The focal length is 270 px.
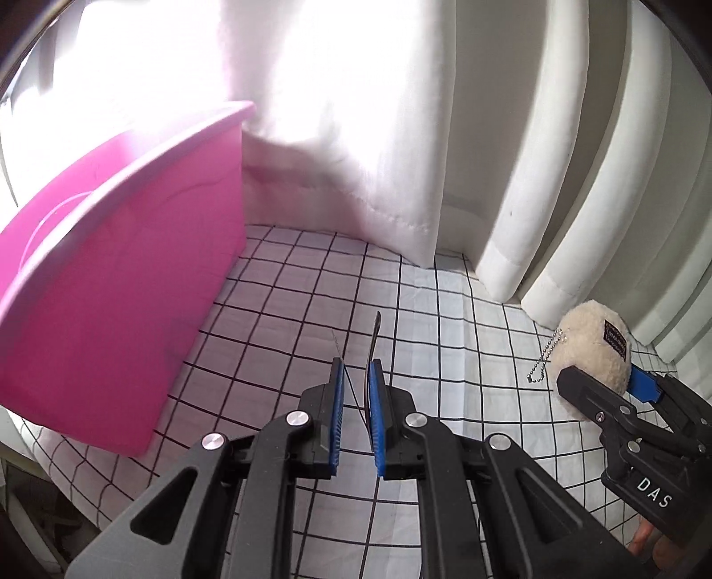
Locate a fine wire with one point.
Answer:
(350, 381)

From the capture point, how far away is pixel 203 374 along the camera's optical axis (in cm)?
22.4

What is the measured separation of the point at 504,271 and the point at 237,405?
315mm

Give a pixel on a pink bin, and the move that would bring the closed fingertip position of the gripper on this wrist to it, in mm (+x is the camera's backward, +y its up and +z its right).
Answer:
(133, 311), offset (-12, 25, -155)

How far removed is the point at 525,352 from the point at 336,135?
341mm

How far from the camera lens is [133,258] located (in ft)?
0.430

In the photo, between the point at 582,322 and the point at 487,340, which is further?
the point at 487,340

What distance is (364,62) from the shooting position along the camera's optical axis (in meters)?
0.206

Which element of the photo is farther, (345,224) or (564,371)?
(345,224)

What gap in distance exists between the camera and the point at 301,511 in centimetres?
15.9

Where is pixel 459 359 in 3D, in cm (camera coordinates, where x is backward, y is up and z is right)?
(-26.1, -6.3, 10.5)

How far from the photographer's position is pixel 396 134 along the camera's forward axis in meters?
0.223

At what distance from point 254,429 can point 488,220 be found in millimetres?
341

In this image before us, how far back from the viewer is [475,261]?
350mm

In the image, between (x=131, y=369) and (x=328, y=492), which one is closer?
(x=131, y=369)

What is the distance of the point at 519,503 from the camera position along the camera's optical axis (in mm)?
42

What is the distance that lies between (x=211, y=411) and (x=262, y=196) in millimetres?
287

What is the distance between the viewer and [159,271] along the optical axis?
167 millimetres

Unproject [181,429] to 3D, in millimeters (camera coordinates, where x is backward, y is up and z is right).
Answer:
(-185, -116, -155)

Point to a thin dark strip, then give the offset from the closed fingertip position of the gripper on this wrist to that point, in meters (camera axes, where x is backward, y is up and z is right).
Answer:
[378, 324], offset (-0.144, 0.008, 0.021)

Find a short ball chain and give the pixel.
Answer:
(545,353)
